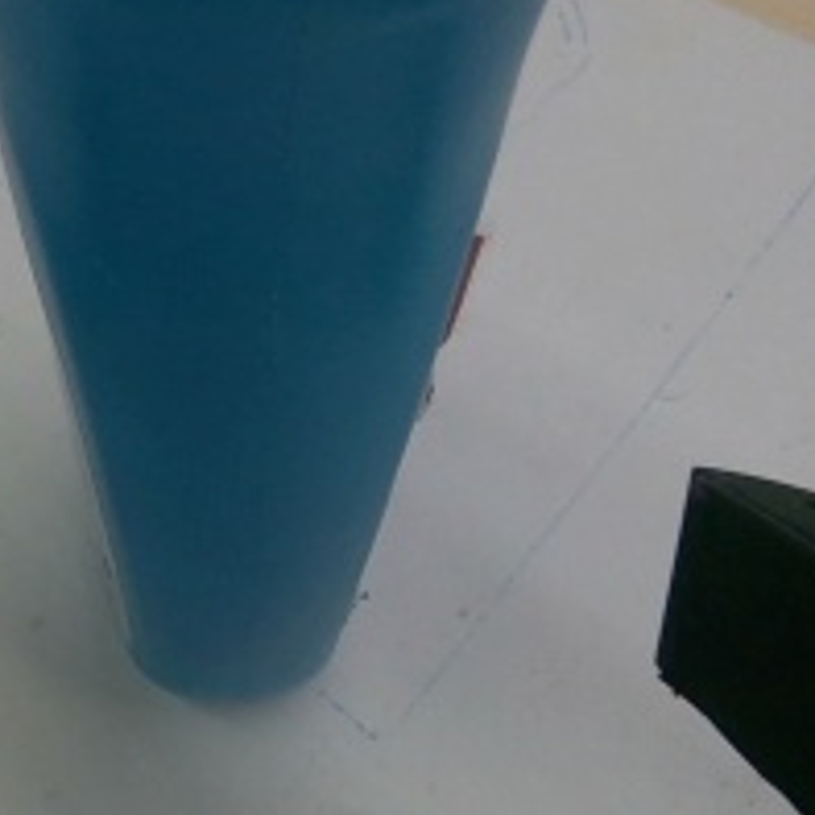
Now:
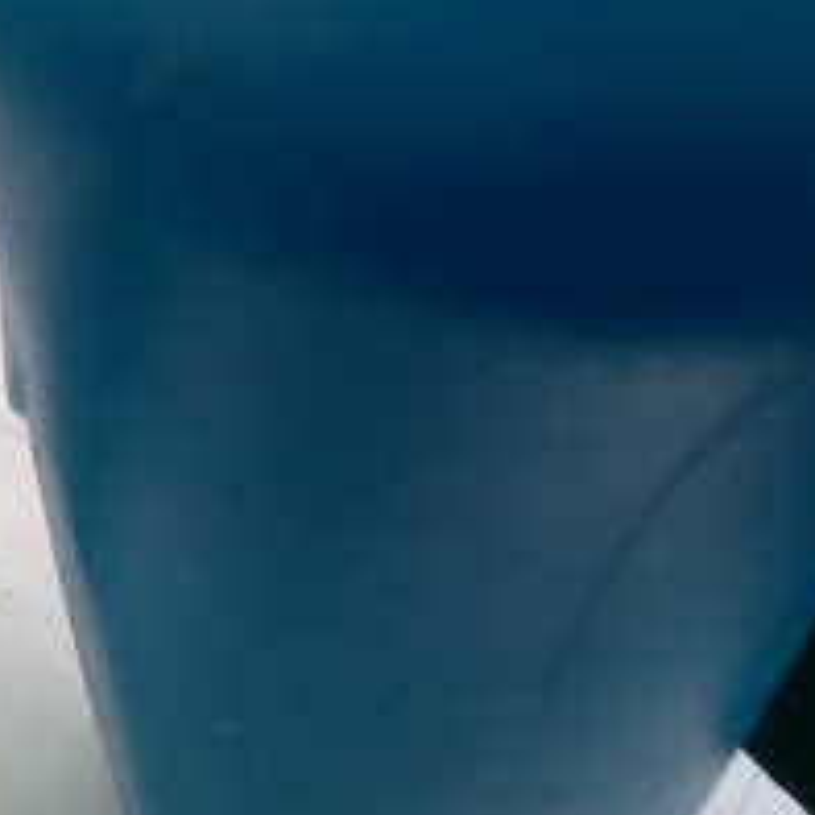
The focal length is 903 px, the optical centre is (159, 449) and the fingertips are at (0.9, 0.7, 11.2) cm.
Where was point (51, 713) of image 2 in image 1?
[38, 414]
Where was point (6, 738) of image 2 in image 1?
[1, 434]
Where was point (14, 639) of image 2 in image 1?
[5, 357]
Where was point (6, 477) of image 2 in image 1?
out of view
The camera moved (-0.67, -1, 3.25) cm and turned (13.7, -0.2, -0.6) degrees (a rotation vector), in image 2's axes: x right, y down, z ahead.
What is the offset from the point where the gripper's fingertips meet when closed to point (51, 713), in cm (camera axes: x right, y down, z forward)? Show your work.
In image 1: (38, 414)
Lens distortion: small
With the camera's turn undone = (38, 414) rotated by (-13.7, 0.2, 0.6) degrees = (38, 631)
Shift in y = 631 − 713 = -82 px
Pixels from centre = 631 − 449 = 182 px
Depth = (focal length × move down − pixels from centre × move ahead) / shift = (903 × (-1) − 182 × 3.25) / (-82) = (-903 − 591.5) / (-82) = -1494.5 / (-82) = 18.2 cm
Right of the camera = (x − centre x) × depth / focal length = (51 − 159) × 18.2 / 903 = -2.2 cm
Down from the camera = (y − centre y) × depth / focal length = (713 − 449) × 18.2 / 903 = 5.3 cm
Offset = (right, down, depth) − fingertips = (-2.2, 5.3, 18.2) − (0.9, 0.7, 11.2) = (-3.1, 4.6, 7.0) cm
Between the fingers? no
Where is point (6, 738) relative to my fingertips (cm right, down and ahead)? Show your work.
In image 1: (1, 434)
Lens distortion: small
With the camera's turn undone = (1, 434) rotated by (-13.7, 0.2, 0.6) degrees = (-1, 652)
Shift in y = 652 − 738 = -86 px
Pixels from centre = 652 − 449 = 203 px
Depth = (focal length × move down − pixels from centre × move ahead) / shift = (903 × (-1) − 203 × 3.25) / (-86) = (-903 − 659.75) / (-86) = -1562.75 / (-86) = 18.2 cm
Right of the camera = (x − centre x) × depth / focal length = (6 − 159) × 18.2 / 903 = -3.1 cm
Down from the camera = (y − centre y) × depth / focal length = (738 − 449) × 18.2 / 903 = 5.8 cm
Offset = (right, down, depth) − fingertips = (-3.1, 5.8, 18.2) − (0.9, 0.7, 11.2) = (-4.0, 5.1, 7.0) cm
Between the fingers? no
